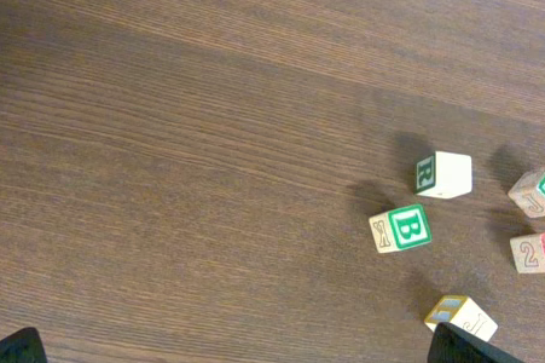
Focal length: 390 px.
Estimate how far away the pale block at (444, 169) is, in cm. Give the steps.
Actual size ≈ 3.7 cm
Endpoints: (444, 151), (444, 197)
Apparent size = 197 - 151 = 46 px
Depth = focal length · actual size / apparent size = 390 · 3.7 / 46 = 31.4 cm
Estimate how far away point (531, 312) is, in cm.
32.7
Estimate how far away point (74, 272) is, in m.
0.29
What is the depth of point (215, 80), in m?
0.33
